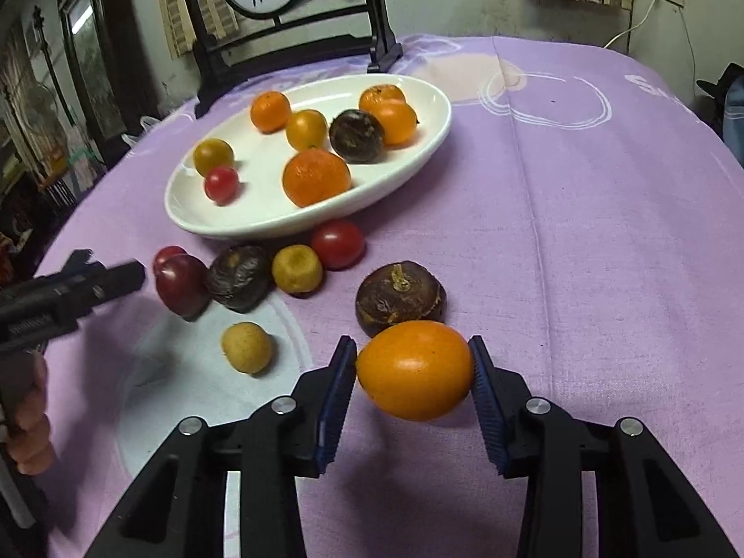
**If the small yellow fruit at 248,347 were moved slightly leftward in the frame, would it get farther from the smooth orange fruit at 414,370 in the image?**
yes

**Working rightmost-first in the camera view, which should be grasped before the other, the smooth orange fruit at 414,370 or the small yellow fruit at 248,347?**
the smooth orange fruit

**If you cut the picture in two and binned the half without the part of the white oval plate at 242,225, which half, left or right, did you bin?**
right

